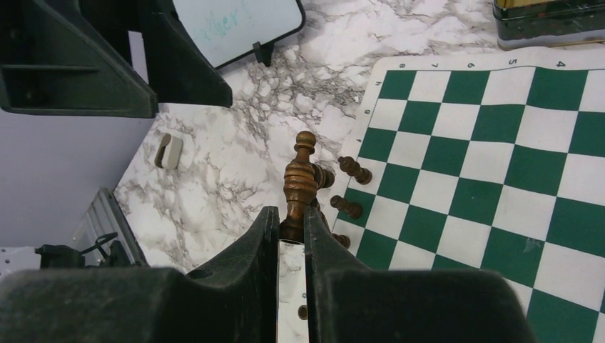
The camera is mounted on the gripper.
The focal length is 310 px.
Query: For this image, is the camera closer to pixel (258, 221) or not, when compared with pixel (444, 142)?
Result: yes
Query: Pixel (290, 232) closer than pixel (85, 121)?
Result: yes
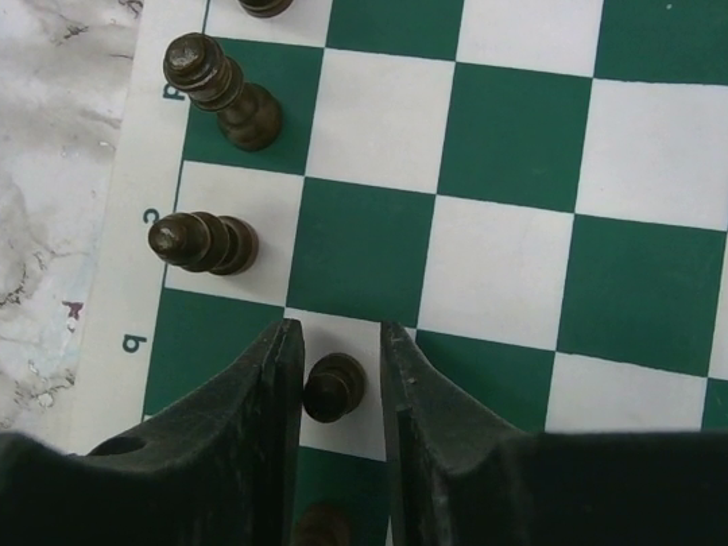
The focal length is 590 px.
Query: For this image, is the camera closer to pixel (502, 492) or not, when compared with pixel (219, 286)?
Result: yes
Query: Pixel (70, 494) closer than pixel (693, 181)?
Result: yes
